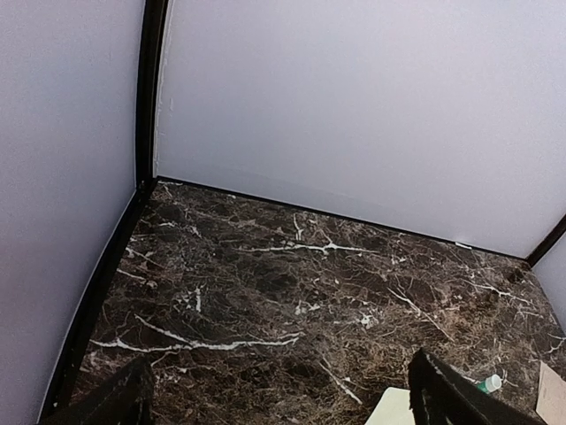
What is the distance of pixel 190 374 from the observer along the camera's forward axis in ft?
1.07

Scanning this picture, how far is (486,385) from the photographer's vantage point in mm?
316

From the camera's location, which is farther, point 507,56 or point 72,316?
point 507,56

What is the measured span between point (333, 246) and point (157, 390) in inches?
15.55

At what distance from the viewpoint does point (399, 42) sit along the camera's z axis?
428mm

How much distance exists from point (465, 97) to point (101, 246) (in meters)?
0.70

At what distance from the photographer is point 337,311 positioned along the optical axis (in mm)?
459

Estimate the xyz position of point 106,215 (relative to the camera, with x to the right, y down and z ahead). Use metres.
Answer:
(-0.270, 0.003, 0.434)

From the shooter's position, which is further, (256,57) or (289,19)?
(256,57)

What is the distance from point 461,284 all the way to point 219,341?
1.747 feet

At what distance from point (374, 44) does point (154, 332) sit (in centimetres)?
54.9

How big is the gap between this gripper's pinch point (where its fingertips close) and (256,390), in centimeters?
29.5

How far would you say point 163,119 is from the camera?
0.53 metres

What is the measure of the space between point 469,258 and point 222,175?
63.7 centimetres

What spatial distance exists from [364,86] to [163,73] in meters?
0.35

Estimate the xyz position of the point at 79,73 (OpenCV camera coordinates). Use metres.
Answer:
(-0.213, -0.151, 0.258)

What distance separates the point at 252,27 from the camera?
424 millimetres

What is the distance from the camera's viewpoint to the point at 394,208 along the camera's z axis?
25.91 inches

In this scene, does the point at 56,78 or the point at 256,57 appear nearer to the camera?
the point at 56,78

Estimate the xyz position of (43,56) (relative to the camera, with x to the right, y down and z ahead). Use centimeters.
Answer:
(-20.3, -13.8, 18.7)

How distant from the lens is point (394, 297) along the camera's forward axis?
510mm

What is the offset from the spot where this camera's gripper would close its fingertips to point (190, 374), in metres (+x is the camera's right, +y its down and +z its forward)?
(-0.107, 0.143, 0.236)

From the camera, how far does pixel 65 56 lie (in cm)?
22.1

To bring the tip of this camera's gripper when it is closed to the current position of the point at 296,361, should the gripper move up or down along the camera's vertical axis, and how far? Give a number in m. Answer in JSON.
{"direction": "down", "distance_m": 0.146}

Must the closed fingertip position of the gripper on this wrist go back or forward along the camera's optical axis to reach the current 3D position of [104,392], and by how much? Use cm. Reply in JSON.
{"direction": "back", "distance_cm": 2.8}

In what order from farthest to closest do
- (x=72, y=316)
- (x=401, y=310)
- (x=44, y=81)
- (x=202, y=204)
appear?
1. (x=202, y=204)
2. (x=401, y=310)
3. (x=72, y=316)
4. (x=44, y=81)

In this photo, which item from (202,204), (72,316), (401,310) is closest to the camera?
(72,316)
